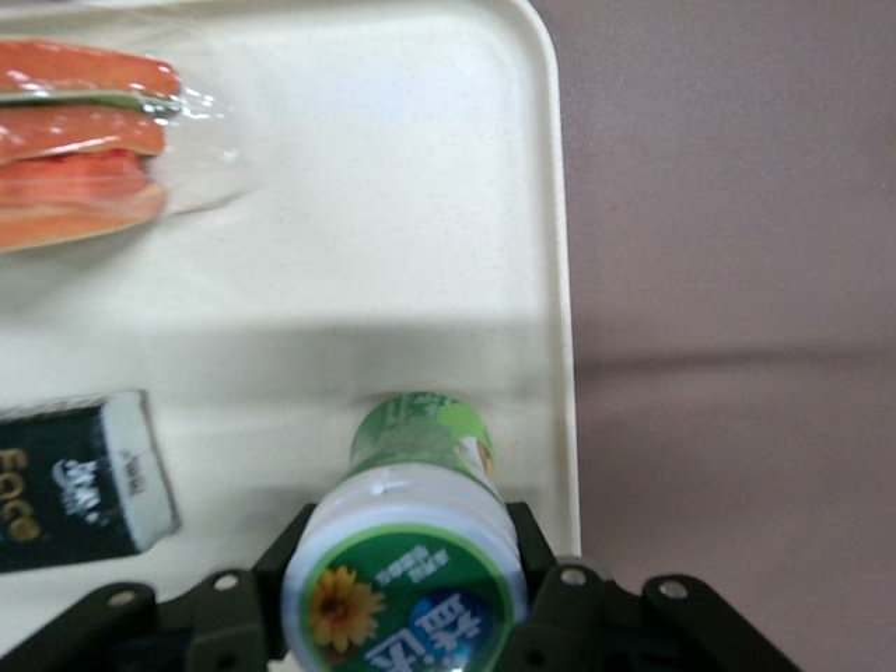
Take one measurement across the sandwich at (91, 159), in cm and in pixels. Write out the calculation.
True size ≈ 5.1 cm
Endpoints: (91, 48), (91, 235)
Apparent size = 235 - 48 = 187 px
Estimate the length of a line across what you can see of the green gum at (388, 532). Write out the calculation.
True size ≈ 4.6 cm
Endpoints: (303, 532), (515, 532)
Apparent size = 515 - 303 = 212 px
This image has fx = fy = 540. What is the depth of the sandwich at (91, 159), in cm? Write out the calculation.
Distance from the camera = focal length · true size / apparent size = 540 · 5.1 / 187 = 14.7 cm
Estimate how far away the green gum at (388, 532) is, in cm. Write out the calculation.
Distance from the camera = focal length · true size / apparent size = 540 · 4.6 / 212 = 11.7 cm
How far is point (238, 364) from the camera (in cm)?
19.4
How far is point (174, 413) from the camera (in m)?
0.197
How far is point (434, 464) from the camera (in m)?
0.129
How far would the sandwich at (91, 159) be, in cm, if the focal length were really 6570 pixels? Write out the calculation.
Distance from the camera = focal length · true size / apparent size = 6570 · 5.1 / 187 = 179.2 cm
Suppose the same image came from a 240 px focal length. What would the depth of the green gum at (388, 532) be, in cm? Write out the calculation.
Distance from the camera = focal length · true size / apparent size = 240 · 4.6 / 212 = 5.2 cm
